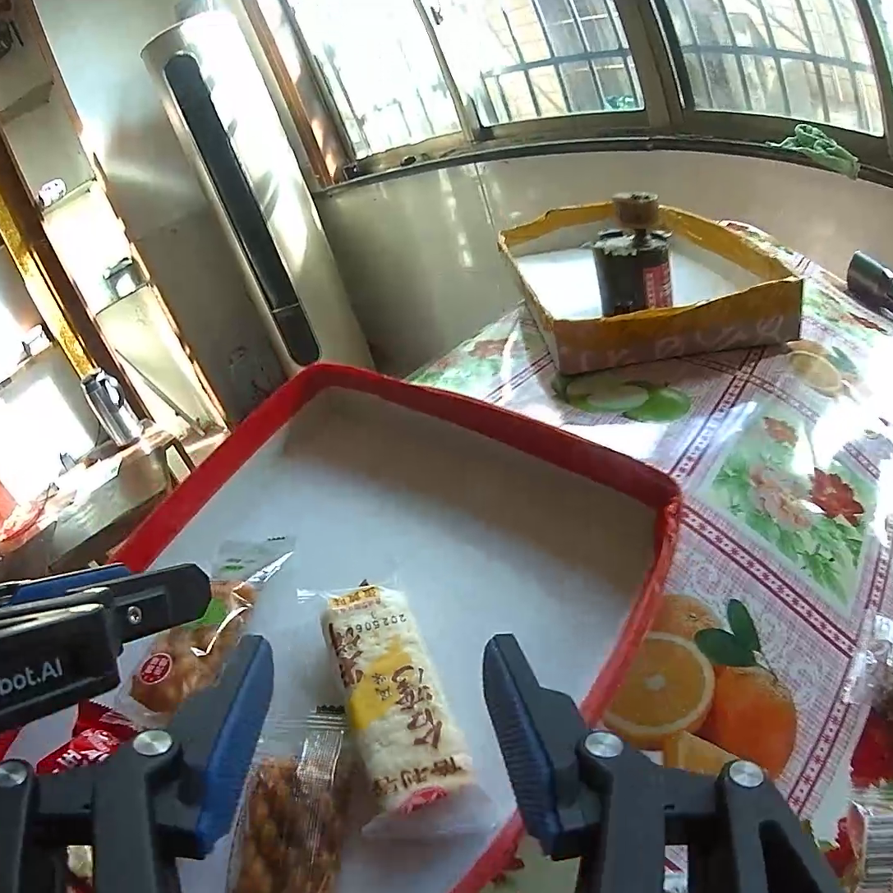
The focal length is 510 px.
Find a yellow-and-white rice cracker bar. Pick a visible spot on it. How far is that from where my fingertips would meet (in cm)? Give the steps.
Where the fingertips would meet: pixel (379, 660), depth ≈ 12.9 cm
Yellow-and-white rice cracker bar: pixel (398, 703), depth ≈ 15.3 cm
Forward = object depth − fingertip depth = 15.3 − 12.9 = 2.4 cm
Right of the fingertips ≈ 0.6 cm
Down from the fingertips ≈ 2.1 cm
Total distance = √(forward² + right² + down²) = √(2.4² + 0.6² + 2.1²) = 3.2 cm
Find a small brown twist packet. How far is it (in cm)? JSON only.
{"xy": [291, 835], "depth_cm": 13.7}
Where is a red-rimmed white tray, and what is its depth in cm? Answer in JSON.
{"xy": [644, 613], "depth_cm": 13.9}
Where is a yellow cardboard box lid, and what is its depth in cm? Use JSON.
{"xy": [673, 316], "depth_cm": 23.0}
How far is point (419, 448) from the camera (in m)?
0.234
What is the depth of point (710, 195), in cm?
78.3
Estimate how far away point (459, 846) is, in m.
0.129
